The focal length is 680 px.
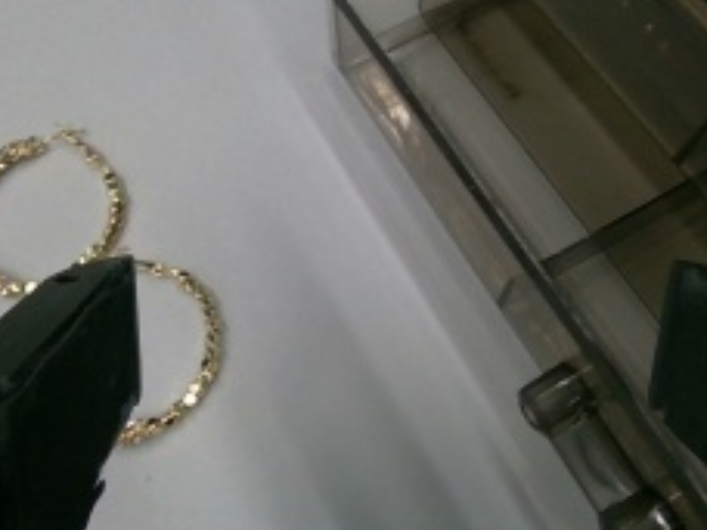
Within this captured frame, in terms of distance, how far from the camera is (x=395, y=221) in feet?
0.522

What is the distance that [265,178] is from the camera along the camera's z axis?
0.542ft

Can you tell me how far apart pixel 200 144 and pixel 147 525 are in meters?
0.090

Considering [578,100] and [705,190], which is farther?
[578,100]

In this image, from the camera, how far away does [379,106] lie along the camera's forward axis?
16.2cm

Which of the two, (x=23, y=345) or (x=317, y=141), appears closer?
(x=23, y=345)

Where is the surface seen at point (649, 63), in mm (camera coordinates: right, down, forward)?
(49, -34, 113)

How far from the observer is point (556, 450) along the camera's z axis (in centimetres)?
13.9

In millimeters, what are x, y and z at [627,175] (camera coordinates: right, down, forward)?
(64, -21, 160)

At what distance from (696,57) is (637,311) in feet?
0.203

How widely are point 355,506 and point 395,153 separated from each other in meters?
0.081

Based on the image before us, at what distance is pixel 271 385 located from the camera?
0.146m

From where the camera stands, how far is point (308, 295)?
0.153m

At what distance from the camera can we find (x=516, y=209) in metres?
0.159

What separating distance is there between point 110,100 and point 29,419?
0.130 m

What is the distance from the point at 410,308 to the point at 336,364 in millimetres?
21

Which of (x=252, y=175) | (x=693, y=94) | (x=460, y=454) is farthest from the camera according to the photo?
(x=252, y=175)

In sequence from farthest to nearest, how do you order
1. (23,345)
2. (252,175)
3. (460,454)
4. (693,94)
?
1. (252,175)
2. (460,454)
3. (693,94)
4. (23,345)

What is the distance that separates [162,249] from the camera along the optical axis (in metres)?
0.159

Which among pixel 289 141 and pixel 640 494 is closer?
pixel 640 494

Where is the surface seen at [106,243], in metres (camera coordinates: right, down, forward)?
(-0.059, -0.005, 0.160)

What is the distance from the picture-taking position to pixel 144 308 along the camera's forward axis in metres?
0.154

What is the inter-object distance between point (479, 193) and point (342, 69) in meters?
0.055
